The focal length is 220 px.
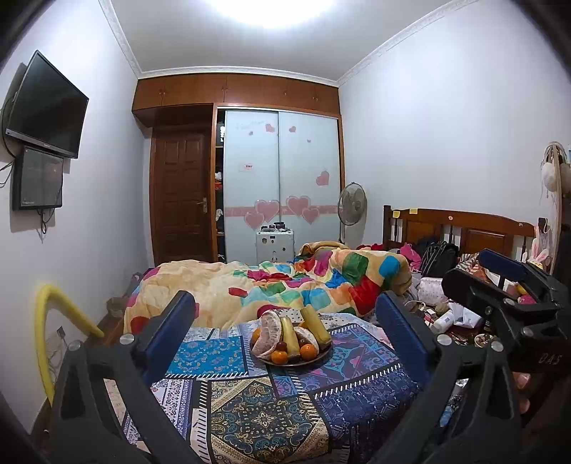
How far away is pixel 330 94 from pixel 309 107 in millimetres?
401

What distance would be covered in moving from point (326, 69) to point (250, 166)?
1533mm

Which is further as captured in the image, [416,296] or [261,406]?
[416,296]

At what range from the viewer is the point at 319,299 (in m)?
0.85

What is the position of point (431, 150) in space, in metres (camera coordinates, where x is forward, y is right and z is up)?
(1.301, 1.083, 0.592)

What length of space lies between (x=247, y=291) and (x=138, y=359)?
0.91 metres

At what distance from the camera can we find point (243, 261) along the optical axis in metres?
2.34

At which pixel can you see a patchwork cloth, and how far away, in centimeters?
[249, 403], 29.2 centimeters

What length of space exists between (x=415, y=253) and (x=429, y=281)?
44.4cm

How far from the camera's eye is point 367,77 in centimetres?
182.5

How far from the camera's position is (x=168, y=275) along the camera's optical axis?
0.87 meters

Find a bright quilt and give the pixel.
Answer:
(285, 281)

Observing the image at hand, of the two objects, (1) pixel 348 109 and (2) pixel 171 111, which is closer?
(2) pixel 171 111

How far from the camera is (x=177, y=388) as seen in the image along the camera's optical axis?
306mm

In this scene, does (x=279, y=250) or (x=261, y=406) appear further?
(x=279, y=250)

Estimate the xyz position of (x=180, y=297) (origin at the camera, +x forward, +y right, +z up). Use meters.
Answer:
(0.106, -0.057, -0.037)

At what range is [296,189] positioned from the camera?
96.05 inches

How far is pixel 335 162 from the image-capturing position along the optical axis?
2538mm

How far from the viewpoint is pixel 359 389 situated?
0.31 metres
